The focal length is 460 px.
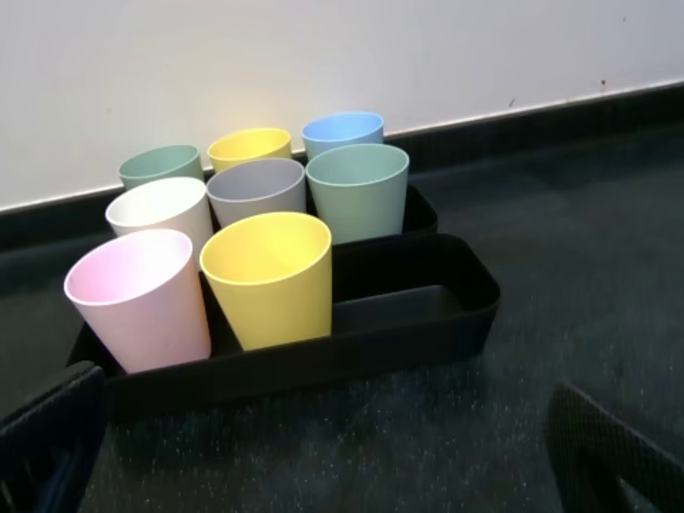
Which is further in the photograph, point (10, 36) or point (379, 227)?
point (10, 36)

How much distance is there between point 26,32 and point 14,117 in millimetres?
80

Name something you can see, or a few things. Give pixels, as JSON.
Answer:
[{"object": "tray", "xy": [428, 321]}]

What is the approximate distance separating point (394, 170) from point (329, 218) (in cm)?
6.1

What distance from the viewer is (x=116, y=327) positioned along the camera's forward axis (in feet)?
0.79

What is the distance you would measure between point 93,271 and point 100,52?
0.24m

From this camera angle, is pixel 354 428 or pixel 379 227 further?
pixel 379 227

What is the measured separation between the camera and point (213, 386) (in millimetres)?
265

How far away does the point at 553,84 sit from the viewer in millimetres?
499

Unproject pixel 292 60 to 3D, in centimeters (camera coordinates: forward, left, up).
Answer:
(42.8, 4.6, 18.3)

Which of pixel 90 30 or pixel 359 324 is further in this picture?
pixel 90 30

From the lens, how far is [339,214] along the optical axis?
0.33 meters

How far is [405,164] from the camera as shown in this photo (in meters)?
0.33

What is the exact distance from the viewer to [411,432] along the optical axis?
0.25 m

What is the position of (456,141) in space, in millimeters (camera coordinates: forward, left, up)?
(491, -118, 119)

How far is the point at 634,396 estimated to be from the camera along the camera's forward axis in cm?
25.9

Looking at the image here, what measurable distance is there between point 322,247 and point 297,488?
12.7 cm

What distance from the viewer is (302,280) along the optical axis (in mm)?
238
